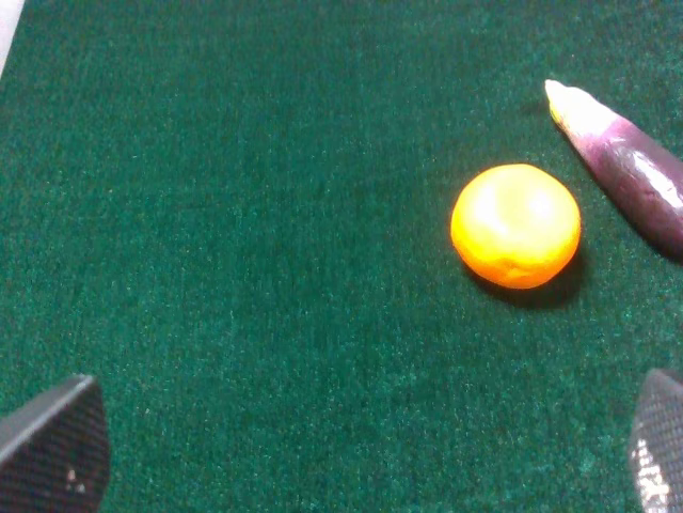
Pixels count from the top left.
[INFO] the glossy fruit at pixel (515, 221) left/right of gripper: right
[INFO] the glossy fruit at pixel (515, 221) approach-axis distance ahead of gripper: 250 millimetres
